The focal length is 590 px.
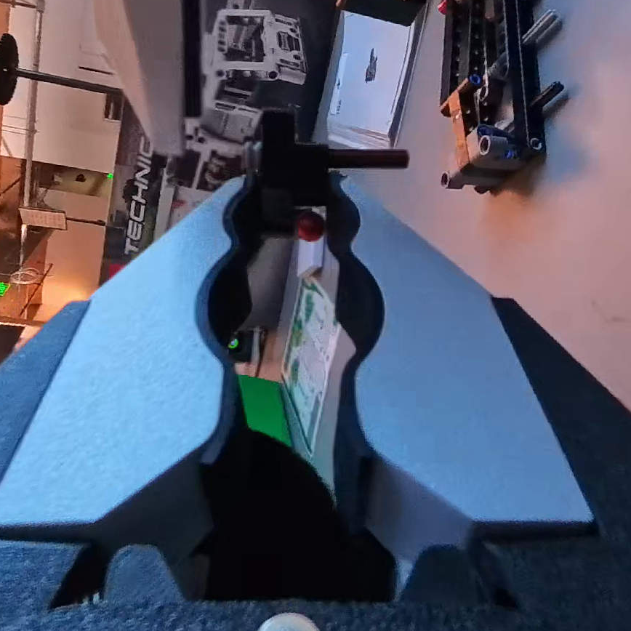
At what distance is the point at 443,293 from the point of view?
0.098 m

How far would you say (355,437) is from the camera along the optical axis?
0.076 meters

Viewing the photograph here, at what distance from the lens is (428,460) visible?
7.3cm

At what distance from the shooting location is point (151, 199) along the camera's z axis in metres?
0.569

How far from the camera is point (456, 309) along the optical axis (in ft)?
0.313

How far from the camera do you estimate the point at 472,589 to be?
0.062 metres

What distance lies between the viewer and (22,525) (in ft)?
0.216

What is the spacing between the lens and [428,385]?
8.3 centimetres

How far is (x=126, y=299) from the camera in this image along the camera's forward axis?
0.312 ft
